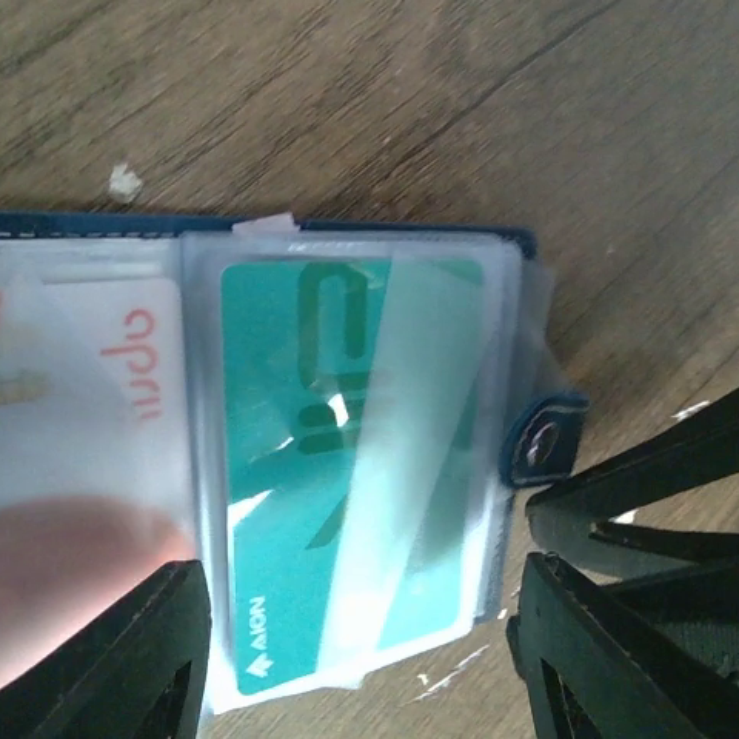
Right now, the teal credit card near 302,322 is 4.7 cm from the gripper tips.
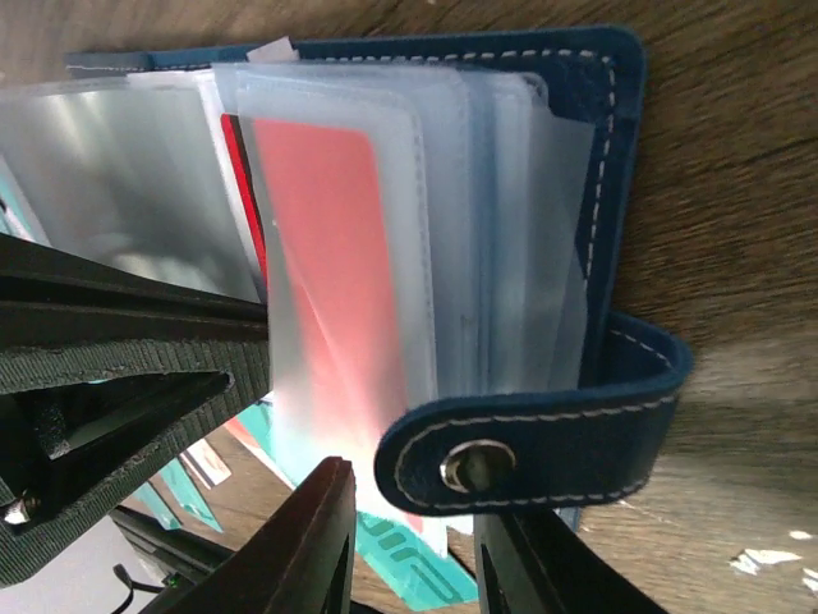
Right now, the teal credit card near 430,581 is 9.2 cm from the gripper tips.
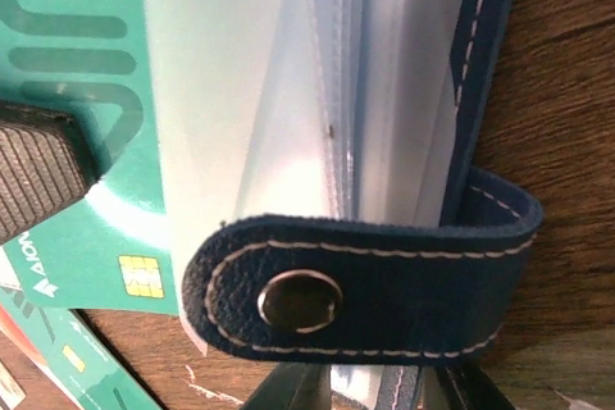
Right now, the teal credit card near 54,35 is 8.1 cm from the gripper tips.
